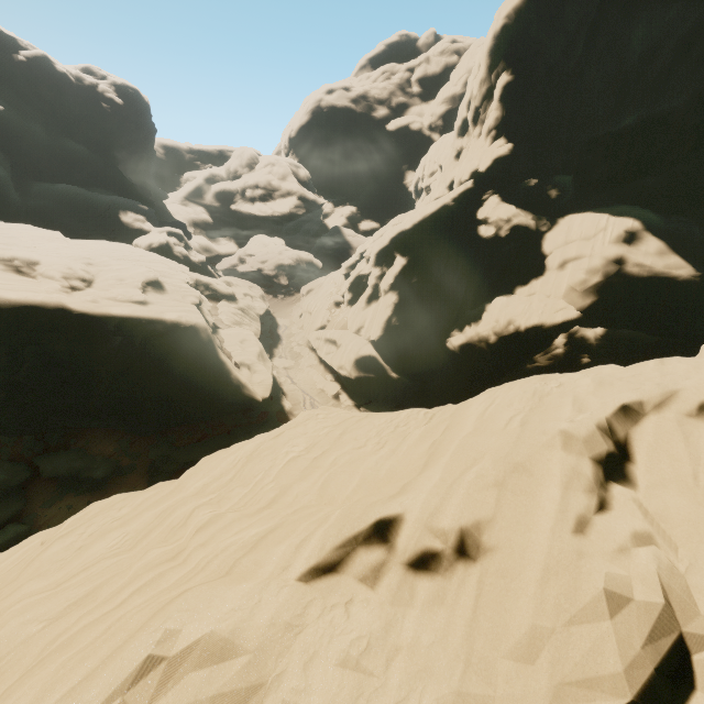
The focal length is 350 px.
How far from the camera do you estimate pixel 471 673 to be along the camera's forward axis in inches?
208

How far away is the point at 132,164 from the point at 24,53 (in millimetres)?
18058

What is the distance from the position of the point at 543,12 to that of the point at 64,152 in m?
63.6

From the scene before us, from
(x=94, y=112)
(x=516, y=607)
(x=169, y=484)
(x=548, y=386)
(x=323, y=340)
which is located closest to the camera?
(x=516, y=607)

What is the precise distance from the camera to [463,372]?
30.8 meters

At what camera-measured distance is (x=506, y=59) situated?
3119 cm

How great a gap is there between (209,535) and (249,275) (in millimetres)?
61582

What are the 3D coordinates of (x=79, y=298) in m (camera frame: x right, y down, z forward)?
(-19.26, -3.77, 24.91)

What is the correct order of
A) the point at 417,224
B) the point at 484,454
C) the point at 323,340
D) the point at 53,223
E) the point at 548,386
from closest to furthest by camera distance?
the point at 484,454 → the point at 548,386 → the point at 417,224 → the point at 323,340 → the point at 53,223

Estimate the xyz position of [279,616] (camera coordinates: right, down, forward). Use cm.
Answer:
(-118, 434, 578)

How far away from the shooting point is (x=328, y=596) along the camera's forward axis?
6.20 meters

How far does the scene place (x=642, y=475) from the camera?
6.74 m

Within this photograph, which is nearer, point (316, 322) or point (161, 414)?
point (161, 414)

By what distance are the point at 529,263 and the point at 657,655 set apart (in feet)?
97.7

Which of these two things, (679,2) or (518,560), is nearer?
(518,560)

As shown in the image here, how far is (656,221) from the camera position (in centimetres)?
2650

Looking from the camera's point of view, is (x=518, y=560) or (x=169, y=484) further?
(x=169, y=484)

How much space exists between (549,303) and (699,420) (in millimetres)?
21780

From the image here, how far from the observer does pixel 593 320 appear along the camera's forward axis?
2688 centimetres

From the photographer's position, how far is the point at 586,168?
3198cm

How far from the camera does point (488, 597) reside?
586 cm

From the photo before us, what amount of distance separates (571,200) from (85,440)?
148 ft

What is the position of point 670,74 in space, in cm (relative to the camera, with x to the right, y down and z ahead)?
(2624, -2288, 2900)
